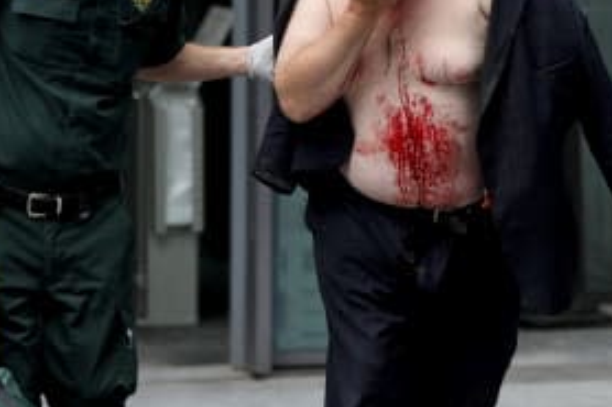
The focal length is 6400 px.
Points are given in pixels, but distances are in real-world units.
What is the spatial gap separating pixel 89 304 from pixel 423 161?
83 centimetres

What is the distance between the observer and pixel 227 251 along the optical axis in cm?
2665

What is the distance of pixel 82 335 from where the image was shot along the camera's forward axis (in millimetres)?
14643

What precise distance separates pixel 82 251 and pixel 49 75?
0.42 meters

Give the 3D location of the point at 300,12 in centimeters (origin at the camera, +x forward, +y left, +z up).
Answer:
(1471, 1, 44)

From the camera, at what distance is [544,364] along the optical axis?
22185mm

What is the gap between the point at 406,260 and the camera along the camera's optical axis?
14739 mm

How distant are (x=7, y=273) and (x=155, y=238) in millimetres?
9347

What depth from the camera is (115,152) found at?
1480cm

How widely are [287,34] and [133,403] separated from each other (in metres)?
6.04

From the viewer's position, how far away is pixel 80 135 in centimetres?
1459

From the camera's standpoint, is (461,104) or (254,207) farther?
(254,207)

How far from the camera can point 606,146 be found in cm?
1474

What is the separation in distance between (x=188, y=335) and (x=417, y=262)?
8.83 meters

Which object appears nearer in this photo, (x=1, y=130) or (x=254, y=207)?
(x=1, y=130)

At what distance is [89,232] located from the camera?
48.2 ft

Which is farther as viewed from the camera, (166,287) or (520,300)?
(166,287)

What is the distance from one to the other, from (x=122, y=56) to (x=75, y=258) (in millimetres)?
492

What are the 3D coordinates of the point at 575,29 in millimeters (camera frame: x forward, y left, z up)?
(14658, -618, 398)

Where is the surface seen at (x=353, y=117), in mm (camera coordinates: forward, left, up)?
(14698, -109, 197)

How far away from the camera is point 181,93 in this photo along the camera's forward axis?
23.9m
